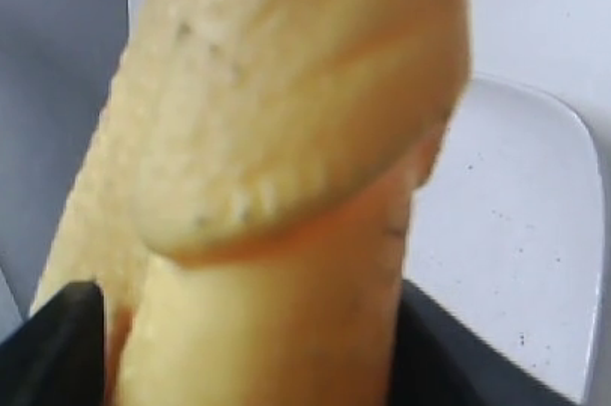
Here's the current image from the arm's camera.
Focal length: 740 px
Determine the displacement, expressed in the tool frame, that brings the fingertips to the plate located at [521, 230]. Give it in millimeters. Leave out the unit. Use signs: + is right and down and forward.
[116, 59, 174]
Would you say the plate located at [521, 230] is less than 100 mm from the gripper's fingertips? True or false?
false
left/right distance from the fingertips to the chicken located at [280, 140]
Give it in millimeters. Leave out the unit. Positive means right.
4
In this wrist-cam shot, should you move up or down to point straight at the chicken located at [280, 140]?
up
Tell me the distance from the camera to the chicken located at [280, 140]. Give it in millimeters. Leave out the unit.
87
